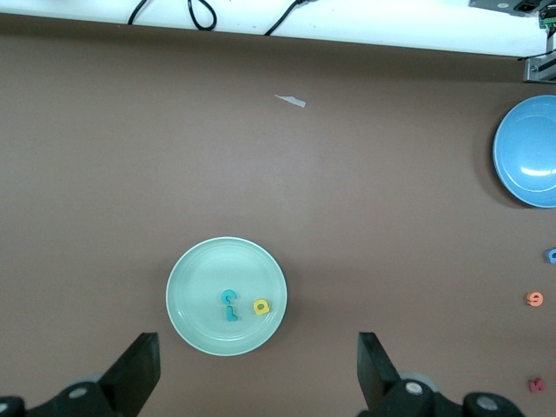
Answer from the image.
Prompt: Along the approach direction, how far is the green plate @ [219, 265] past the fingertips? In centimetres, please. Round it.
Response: Approx. 41 cm.

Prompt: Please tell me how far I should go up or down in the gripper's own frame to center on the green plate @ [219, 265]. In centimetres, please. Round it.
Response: 6 cm down.

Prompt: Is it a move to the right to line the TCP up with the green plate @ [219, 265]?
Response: no

